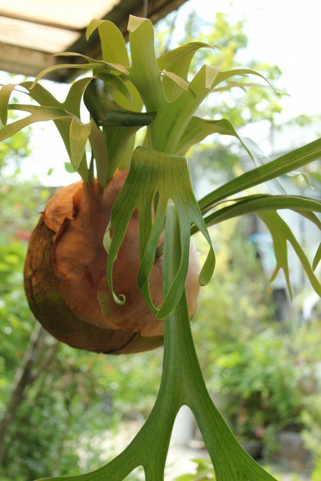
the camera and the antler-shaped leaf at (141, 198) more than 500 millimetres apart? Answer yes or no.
yes
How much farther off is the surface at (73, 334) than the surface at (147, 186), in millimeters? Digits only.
153
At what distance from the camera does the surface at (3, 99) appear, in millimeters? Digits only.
934
